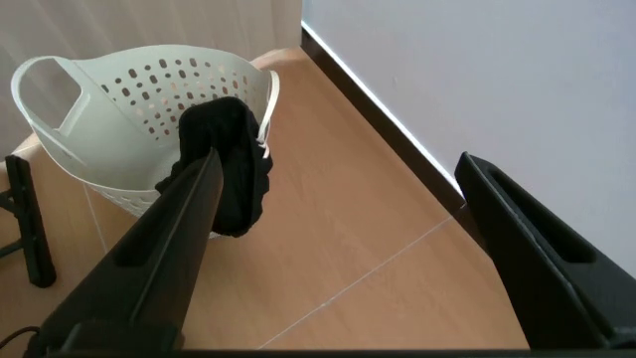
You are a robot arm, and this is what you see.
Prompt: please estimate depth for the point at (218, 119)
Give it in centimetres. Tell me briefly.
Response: Seen from the camera, the point at (218, 119) lies at a depth of 56.9 centimetres.

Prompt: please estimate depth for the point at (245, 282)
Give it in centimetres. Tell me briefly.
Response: Seen from the camera, the point at (245, 282) lies at a depth of 78.7 centimetres.

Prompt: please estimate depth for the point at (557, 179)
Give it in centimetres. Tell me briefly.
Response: Seen from the camera, the point at (557, 179) lies at a depth of 61.1 centimetres.

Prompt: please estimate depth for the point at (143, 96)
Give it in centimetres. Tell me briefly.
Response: Seen from the camera, the point at (143, 96) lies at a depth of 78.4 centimetres.

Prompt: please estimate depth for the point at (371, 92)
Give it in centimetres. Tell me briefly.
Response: Seen from the camera, the point at (371, 92) lies at a depth of 100.1 centimetres.

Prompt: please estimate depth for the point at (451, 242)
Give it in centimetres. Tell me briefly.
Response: Seen from the camera, the point at (451, 242) lies at a depth of 87.1 centimetres.

